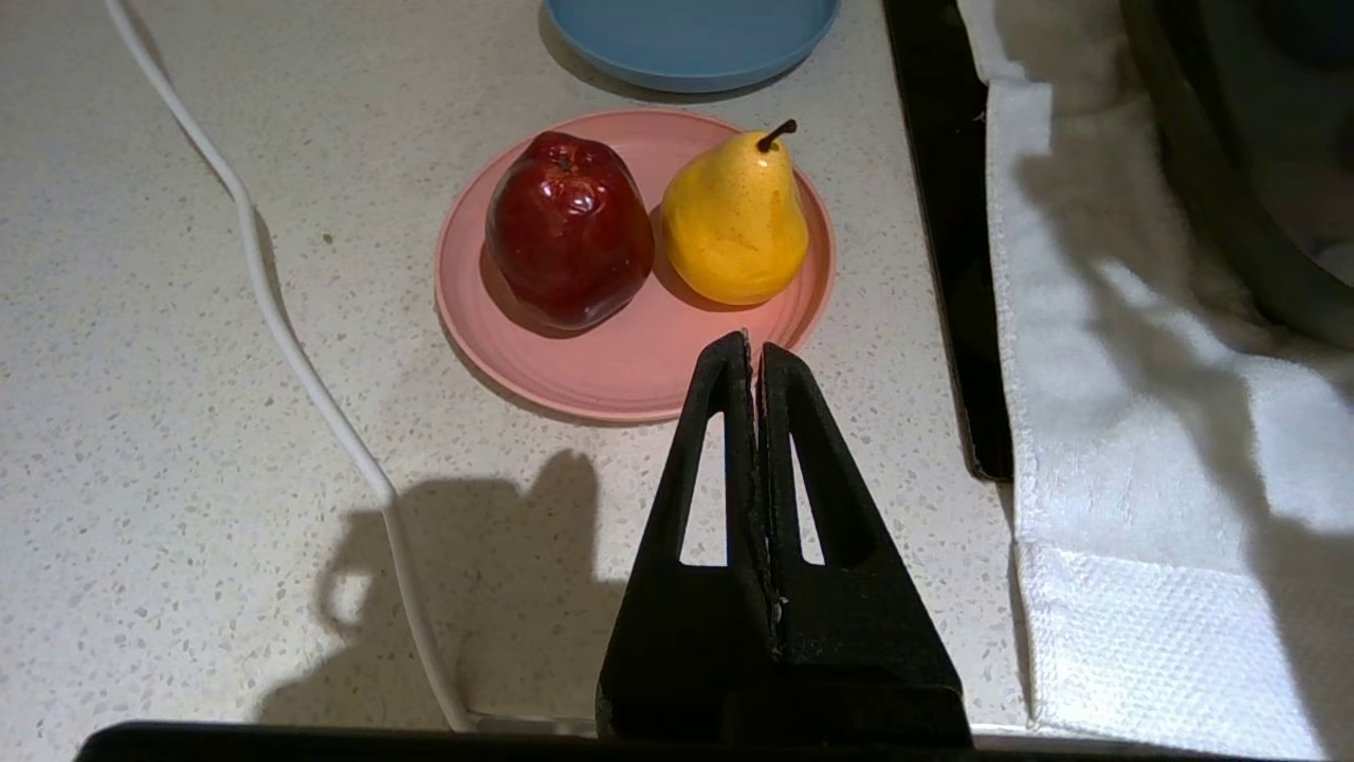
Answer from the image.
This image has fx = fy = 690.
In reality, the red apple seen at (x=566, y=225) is 0.065 meters wide.
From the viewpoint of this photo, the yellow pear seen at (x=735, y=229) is 0.291 meters away.
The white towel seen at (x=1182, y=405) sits 0.311 meters from the camera.
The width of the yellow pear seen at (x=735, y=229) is 0.061 meters.
